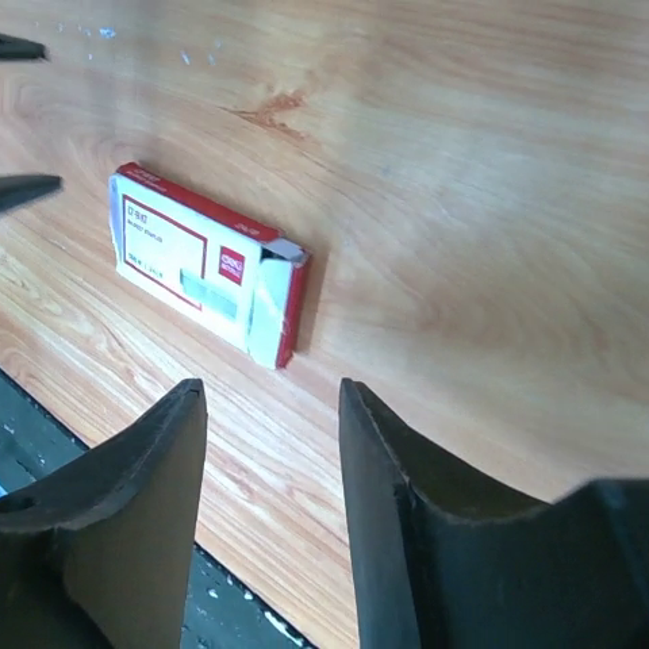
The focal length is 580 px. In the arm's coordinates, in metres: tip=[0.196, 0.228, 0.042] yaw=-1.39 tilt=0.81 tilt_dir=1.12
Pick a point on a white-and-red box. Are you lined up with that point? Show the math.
White-and-red box: pixel (215, 262)
Where the gripper would land if lowered straight down: (341, 345)
Error right in the image ≈ -0.039 m
Error up in the image ≈ 0.020 m
Image right, in the arm's axes = (cos(yaw), sin(yaw)) = (cos(-1.39), sin(-1.39)) = (0.180, -0.984)
Image up, in the arm's axes = (-sin(yaw), cos(yaw)) = (0.984, 0.180)
Move = error right × image right + error up × image up = -0.039 × (0.180, -0.984) + 0.020 × (0.984, 0.180) = (0.013, 0.042) m
Target = tip + move = (0.196, 0.228) + (0.013, 0.042) = (0.209, 0.270) m
Distance to move = √(0.013² + 0.042²) = 0.044 m
Lined up (within 0.02 m)? 0.044 ≥ 0.02, so no
